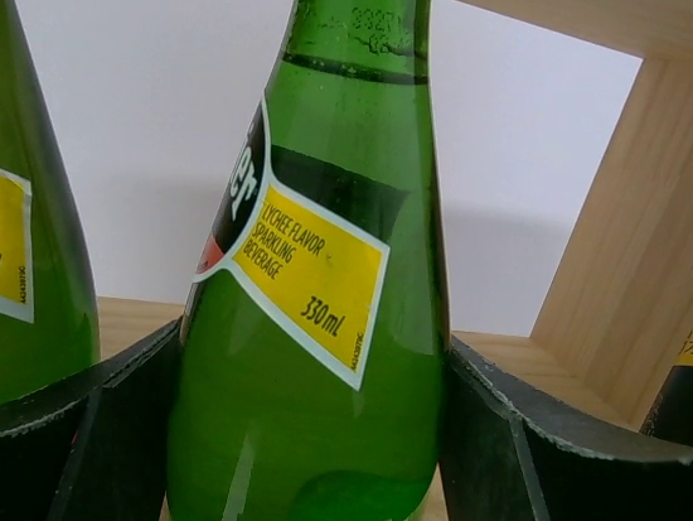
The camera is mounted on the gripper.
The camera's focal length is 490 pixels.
Where in the image do you see a green bottle, and how far from the camera (in inches)? Not visible? Then just say "None".
=> (333, 198), 4 inches
dist the spot at (397, 468) to the spot at (135, 336) (inches)? Roughly is fine.
=> 7
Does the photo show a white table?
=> No
From where this photo was taken, how far away is the spot at (214, 71) (inches)? Roughly is fine.
=> 15
